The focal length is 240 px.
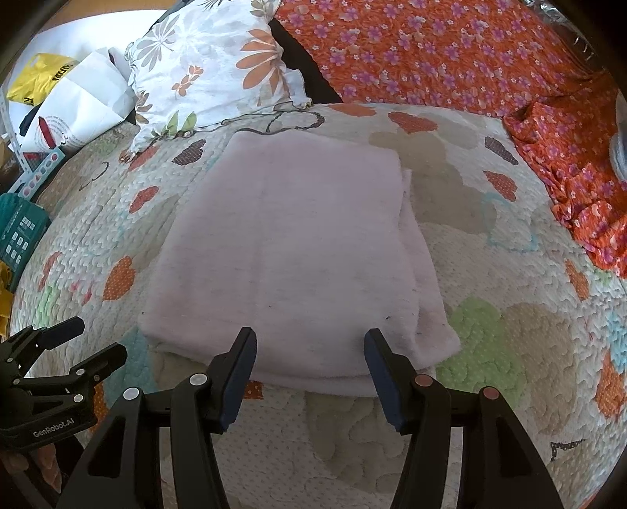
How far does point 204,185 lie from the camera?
191 millimetres

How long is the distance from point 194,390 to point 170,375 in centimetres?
11.4

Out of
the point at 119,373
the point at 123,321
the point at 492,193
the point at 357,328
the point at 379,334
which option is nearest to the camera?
the point at 379,334

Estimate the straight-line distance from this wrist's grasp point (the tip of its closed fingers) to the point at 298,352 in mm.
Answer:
13

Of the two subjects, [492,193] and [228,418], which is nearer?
[228,418]

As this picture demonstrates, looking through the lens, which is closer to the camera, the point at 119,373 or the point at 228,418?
the point at 228,418

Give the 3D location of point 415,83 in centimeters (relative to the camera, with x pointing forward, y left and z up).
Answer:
(36.1, -22.4, 39.4)

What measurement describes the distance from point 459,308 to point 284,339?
0.136 meters

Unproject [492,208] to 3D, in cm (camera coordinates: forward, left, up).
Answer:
(21.9, -21.8, 7.2)

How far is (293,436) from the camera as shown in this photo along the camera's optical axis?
0.404 ft

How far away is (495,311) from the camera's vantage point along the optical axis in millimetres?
156

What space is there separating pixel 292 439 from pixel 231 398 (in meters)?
0.079

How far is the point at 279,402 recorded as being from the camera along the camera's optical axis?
137 millimetres

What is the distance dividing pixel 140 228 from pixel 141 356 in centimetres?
18.7

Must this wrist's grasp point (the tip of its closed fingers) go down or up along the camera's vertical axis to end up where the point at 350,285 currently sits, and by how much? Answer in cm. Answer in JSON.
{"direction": "up", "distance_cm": 2.7}

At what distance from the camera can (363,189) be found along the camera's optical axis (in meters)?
0.185

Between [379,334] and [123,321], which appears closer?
[379,334]

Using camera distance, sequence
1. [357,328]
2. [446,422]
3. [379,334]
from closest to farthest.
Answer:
[446,422] < [379,334] < [357,328]

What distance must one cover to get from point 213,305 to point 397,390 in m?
0.113

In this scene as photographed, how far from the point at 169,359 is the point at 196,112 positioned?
1.506 feet

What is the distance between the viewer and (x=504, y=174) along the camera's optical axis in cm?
24.9

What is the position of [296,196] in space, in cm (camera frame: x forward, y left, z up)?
(18.3, 1.1, 5.7)

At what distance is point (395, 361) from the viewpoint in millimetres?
86

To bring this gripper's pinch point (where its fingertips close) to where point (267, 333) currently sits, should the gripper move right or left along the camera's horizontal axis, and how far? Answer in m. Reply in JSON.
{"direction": "left", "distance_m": 0.025}

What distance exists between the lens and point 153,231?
25.3cm

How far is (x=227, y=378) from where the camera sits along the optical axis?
76 millimetres

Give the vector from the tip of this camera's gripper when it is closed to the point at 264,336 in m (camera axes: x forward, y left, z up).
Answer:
(0.004, 0.027, -0.002)
